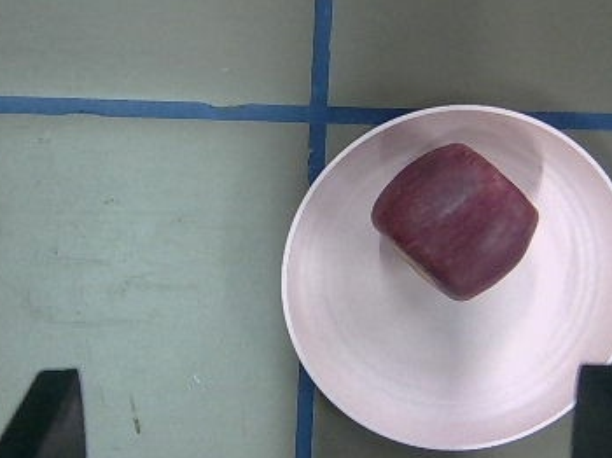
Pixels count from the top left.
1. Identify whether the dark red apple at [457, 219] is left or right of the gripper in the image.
right
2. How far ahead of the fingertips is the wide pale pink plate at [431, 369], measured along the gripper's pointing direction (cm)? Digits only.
31.1
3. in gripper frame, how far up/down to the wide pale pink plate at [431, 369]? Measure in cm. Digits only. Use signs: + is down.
13.4
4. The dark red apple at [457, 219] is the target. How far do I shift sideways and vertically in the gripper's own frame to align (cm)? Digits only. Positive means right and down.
(7.6, 2.6)
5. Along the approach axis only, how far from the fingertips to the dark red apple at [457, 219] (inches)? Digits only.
9.7
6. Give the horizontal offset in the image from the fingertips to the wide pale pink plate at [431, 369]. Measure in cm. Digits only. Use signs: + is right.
7.9
